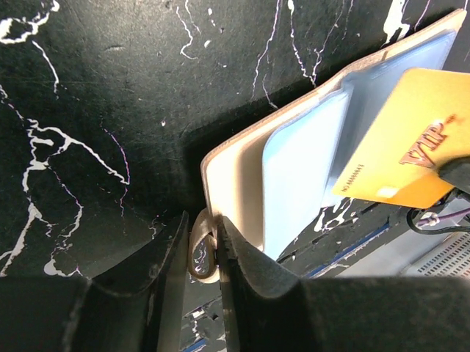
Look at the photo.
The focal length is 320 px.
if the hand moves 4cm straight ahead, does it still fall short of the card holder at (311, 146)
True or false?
False
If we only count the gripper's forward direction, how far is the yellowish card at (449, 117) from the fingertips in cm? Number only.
1.8
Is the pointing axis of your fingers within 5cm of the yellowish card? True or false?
False
